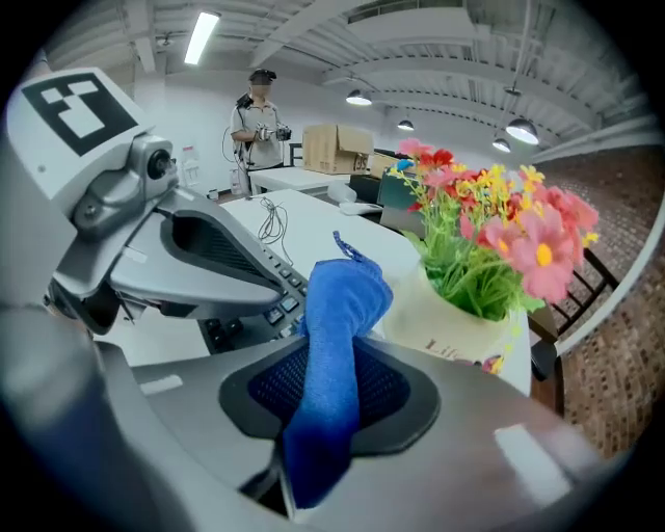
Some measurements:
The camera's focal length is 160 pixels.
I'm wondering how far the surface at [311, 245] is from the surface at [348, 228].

11.1 cm

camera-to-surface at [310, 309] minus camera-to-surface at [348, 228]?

-24.3 cm

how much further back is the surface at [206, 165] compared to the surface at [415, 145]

205.3 cm

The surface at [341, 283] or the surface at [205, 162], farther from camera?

The surface at [205, 162]

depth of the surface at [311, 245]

28.3 cm

